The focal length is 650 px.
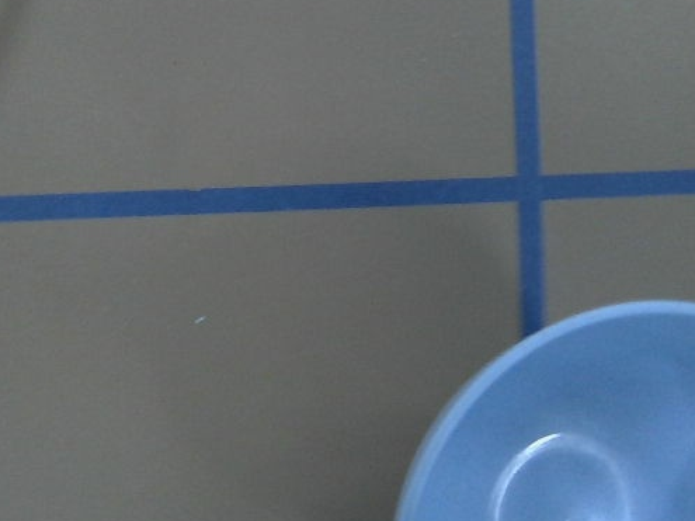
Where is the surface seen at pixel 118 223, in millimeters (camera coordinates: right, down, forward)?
(-88, -14, 249)

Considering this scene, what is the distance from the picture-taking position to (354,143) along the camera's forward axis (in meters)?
0.255

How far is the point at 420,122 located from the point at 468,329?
0.274ft

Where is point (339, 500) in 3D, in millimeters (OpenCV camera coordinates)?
(-3, 91, 251)

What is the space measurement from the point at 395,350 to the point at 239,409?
64 mm

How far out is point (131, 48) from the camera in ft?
0.825

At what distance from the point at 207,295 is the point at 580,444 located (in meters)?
0.143

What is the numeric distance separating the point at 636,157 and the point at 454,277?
89 millimetres

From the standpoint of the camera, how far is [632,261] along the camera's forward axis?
0.259m

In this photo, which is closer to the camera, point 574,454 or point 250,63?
point 574,454

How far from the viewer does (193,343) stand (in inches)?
9.83

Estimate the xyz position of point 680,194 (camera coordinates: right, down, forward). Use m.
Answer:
(0.134, -0.027, 0.261)

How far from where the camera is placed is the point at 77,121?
24.9 cm

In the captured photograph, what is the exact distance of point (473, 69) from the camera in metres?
0.258

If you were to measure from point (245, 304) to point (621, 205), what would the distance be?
0.505ft

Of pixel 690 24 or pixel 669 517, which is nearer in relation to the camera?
pixel 669 517

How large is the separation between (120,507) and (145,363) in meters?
0.054

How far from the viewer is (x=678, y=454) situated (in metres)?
0.207

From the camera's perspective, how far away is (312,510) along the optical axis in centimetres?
25.1

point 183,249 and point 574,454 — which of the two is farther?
point 183,249

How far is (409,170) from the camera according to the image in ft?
0.840
